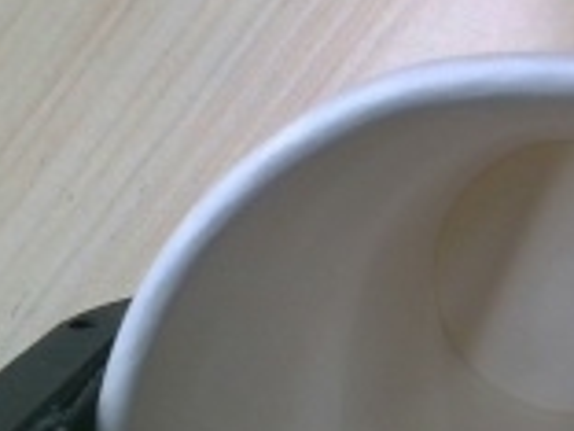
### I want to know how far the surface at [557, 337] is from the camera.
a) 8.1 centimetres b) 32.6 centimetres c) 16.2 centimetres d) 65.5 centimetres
c) 16.2 centimetres

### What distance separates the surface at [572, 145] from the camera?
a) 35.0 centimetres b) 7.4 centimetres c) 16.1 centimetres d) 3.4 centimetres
c) 16.1 centimetres

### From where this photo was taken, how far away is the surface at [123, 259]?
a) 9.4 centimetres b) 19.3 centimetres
b) 19.3 centimetres

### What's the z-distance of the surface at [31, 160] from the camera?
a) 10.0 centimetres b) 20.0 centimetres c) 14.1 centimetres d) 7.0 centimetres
b) 20.0 centimetres

